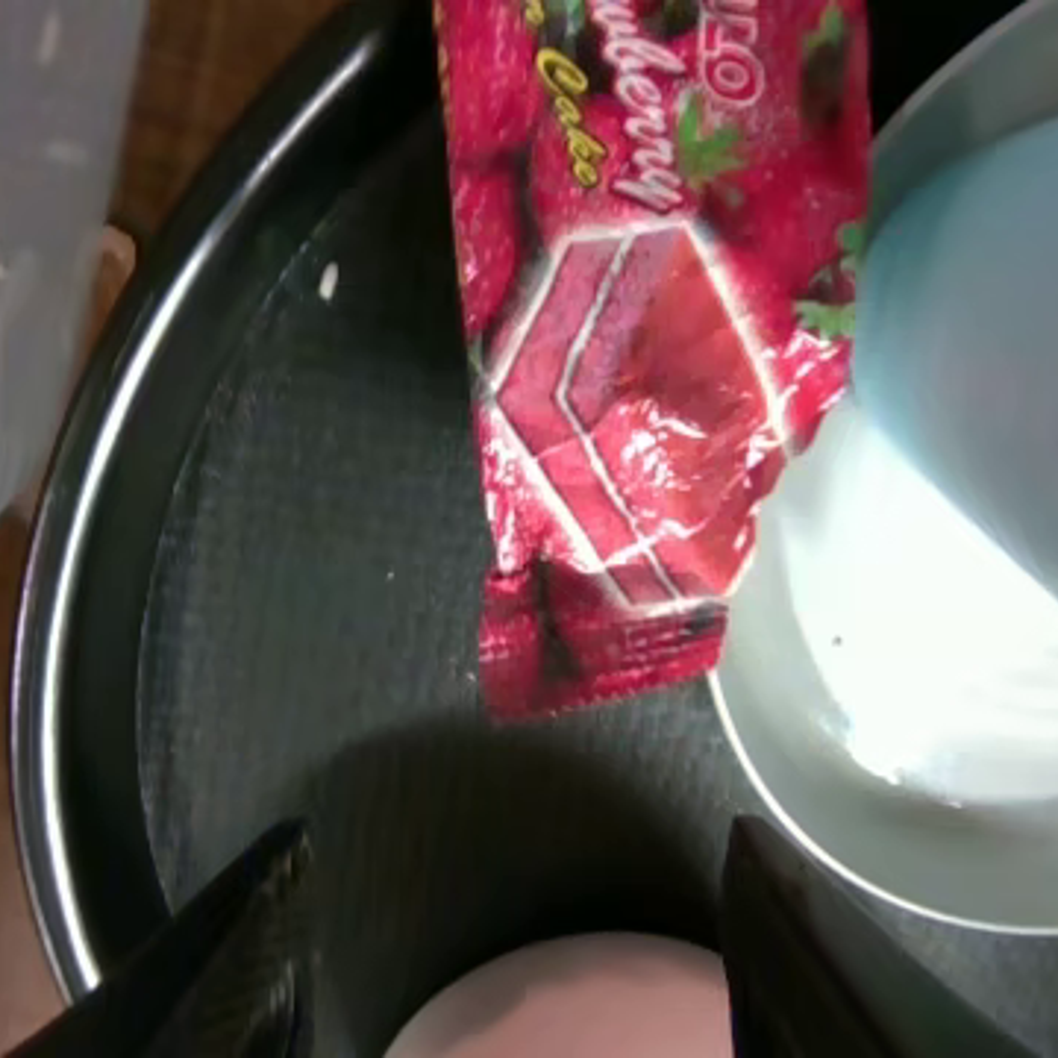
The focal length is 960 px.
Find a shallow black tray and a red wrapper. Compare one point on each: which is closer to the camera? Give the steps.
Shallow black tray: at (248, 695), depth ≈ 17.6 cm
Red wrapper: at (659, 121), depth ≈ 11.7 cm
Comparison: 11.7 < 17.6
Closer to the camera: red wrapper
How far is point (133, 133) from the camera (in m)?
0.14
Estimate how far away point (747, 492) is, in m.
0.13
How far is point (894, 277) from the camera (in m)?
0.14
